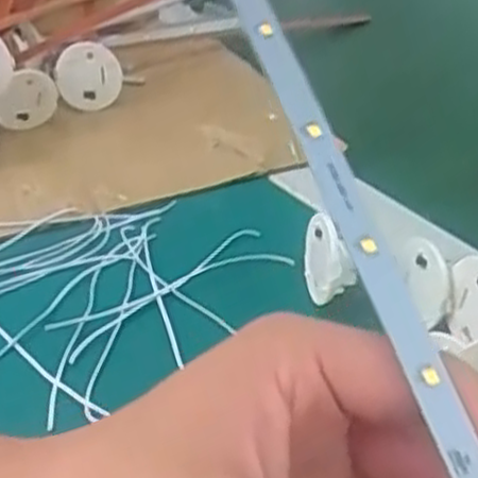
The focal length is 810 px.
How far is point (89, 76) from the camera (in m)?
0.480
